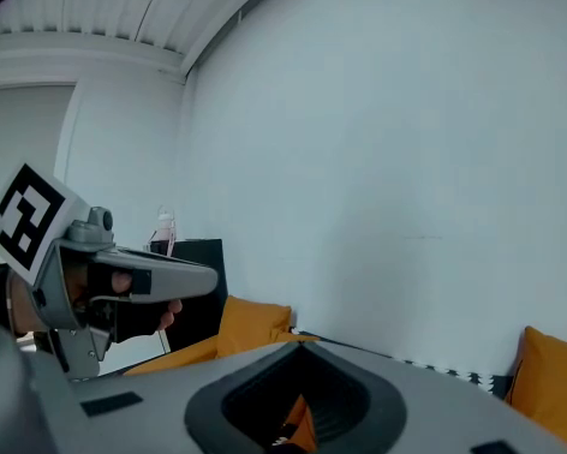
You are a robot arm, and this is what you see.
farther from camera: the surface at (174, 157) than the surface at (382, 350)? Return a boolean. true
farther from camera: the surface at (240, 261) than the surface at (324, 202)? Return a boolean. true
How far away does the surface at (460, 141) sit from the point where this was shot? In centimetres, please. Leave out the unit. 30
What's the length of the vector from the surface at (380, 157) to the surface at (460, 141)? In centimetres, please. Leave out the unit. 21
